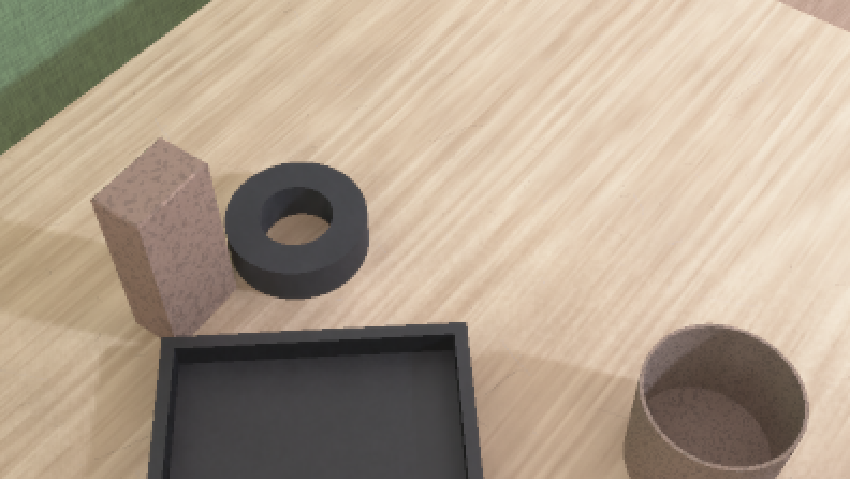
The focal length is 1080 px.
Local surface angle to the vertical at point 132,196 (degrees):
90
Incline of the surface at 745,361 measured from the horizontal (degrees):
88
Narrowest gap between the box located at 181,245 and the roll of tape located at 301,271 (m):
0.005
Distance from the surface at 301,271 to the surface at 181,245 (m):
0.057
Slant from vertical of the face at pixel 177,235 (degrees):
0
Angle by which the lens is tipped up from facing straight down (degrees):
37
